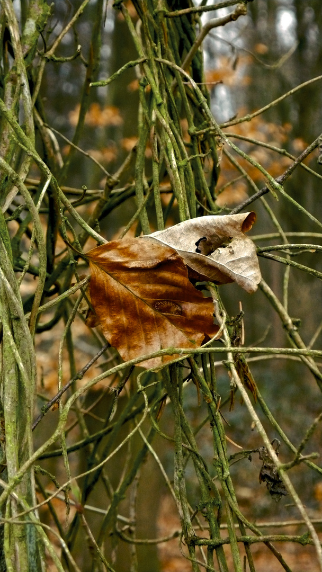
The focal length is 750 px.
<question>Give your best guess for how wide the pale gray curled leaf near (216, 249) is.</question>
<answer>3.3cm</answer>
